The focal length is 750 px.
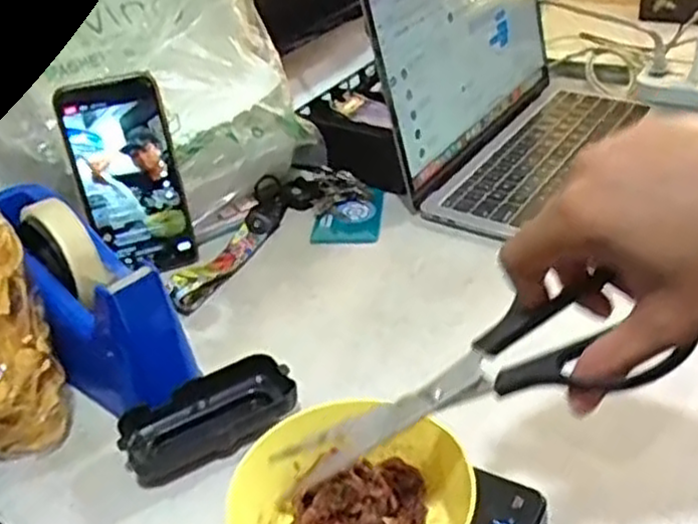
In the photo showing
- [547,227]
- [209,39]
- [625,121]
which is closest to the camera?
[547,227]

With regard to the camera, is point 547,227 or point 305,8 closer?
point 547,227

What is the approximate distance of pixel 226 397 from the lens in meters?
0.507

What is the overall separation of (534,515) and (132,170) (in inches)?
15.71

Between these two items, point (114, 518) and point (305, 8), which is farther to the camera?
point (305, 8)

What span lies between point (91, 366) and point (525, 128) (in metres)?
0.496

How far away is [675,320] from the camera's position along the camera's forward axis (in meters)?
0.289

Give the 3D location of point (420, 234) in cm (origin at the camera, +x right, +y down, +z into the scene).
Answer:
(6.3, -2.4, 66.8)

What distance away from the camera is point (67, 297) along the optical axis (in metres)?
0.515

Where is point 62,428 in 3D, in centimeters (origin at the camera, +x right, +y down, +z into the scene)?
(-18.9, 11.0, 50.1)

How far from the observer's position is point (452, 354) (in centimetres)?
53.6

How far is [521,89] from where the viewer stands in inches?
31.90

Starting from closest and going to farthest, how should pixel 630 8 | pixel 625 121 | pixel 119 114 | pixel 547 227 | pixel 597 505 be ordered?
pixel 547 227, pixel 597 505, pixel 119 114, pixel 625 121, pixel 630 8

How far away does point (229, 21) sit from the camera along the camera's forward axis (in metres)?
0.683

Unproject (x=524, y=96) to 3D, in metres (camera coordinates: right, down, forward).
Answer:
(0.191, -0.180, 0.813)

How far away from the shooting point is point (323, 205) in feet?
2.320

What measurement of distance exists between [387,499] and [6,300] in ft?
0.857

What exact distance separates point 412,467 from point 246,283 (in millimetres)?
272

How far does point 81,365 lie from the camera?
513mm

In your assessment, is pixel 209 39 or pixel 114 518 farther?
pixel 209 39

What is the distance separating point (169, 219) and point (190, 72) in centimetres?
14.8

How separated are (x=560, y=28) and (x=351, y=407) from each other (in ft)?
2.350

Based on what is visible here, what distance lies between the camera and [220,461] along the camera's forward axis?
46.7 centimetres
